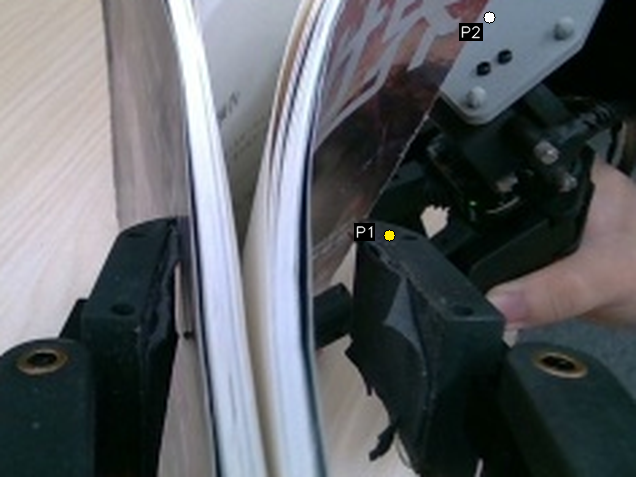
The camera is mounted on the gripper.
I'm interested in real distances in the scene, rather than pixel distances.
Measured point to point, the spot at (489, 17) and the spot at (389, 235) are 136 millimeters apart.
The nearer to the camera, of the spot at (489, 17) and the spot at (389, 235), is the spot at (389, 235).
